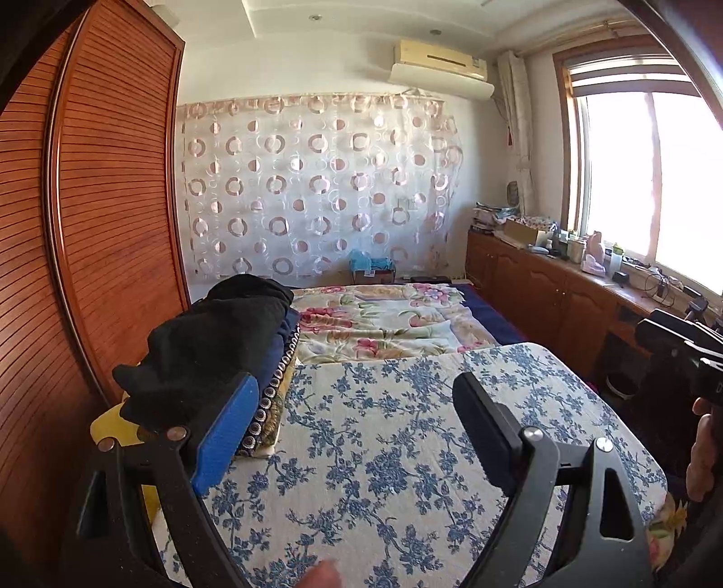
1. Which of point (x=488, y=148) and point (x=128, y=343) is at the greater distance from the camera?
point (x=488, y=148)
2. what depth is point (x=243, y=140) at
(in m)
1.65
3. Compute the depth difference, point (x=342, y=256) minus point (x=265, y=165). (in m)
0.37
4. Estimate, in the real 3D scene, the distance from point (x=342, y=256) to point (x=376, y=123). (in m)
1.07
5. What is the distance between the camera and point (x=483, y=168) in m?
2.00
